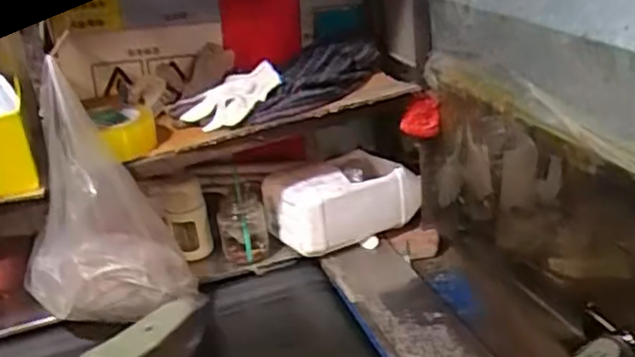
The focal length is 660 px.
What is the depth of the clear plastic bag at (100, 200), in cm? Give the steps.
Opposite edges: (42, 66), (196, 294)
Actual size ≈ 38.5 cm
Size in the image = √((196 − 42)² + (294 − 66)²) = 275 px
Depth = focal length × actual size ÷ size in the image = 660 × 38.5 ÷ 275 = 92.4 cm
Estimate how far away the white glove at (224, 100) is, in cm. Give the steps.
Opposite edges: (181, 121), (272, 65)
Actual size ≈ 17.0 cm
Size in the image = √((272 − 181)² + (121 − 65)²) = 107 px
Depth = focal length × actual size ÷ size in the image = 660 × 17.0 ÷ 107 = 104.9 cm
